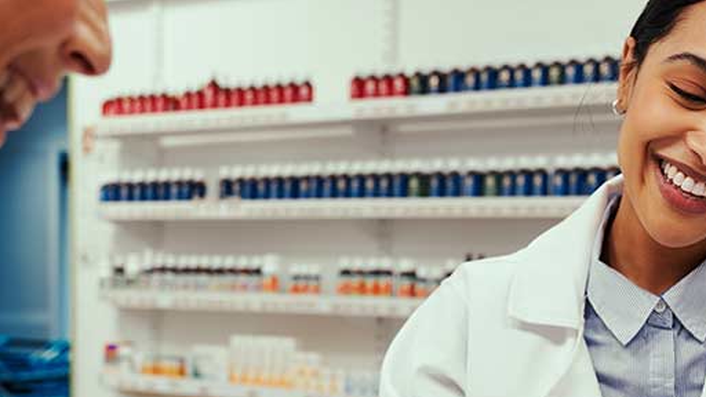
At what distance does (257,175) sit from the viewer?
4508mm

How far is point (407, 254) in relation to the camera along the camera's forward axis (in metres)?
4.43

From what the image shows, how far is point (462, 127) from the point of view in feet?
14.1

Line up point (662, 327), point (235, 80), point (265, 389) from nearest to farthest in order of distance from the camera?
point (662, 327) < point (265, 389) < point (235, 80)

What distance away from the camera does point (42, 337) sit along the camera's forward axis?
377 inches

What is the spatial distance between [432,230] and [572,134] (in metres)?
0.74

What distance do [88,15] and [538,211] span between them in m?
3.20

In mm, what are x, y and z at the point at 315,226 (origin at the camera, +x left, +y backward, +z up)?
(170, -4670, -134)

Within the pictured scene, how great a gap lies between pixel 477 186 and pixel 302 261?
1111 mm

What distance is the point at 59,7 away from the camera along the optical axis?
55 cm

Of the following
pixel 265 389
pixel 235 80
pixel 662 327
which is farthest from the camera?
pixel 235 80

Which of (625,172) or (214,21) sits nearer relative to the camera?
(625,172)

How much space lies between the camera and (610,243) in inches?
65.3

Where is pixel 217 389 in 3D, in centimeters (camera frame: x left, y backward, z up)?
(61, -452, -86)

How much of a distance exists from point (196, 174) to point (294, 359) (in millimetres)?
1022

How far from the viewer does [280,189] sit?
4416mm

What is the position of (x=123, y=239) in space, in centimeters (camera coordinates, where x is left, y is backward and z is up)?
(117, -528, -22)

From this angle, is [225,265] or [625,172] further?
[225,265]

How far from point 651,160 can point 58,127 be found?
825cm

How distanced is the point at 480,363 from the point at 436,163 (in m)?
2.60

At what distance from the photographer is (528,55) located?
4209 mm

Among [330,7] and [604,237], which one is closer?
[604,237]

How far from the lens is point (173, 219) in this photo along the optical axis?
202 inches
